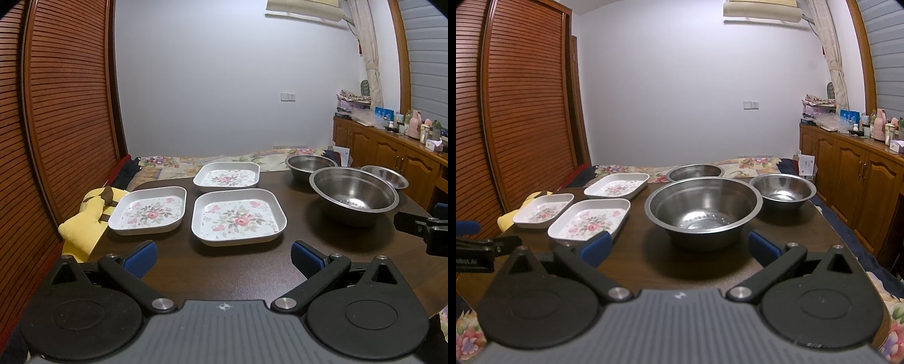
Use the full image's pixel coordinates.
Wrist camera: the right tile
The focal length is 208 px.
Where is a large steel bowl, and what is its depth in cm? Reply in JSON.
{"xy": [704, 209], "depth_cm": 37.9}
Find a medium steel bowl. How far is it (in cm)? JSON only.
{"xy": [782, 191], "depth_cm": 39.4}
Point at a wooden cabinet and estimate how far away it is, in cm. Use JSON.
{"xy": [854, 179], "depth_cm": 113.3}
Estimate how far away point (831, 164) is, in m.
1.470
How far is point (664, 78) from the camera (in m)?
2.094
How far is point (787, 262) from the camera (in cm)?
7.2
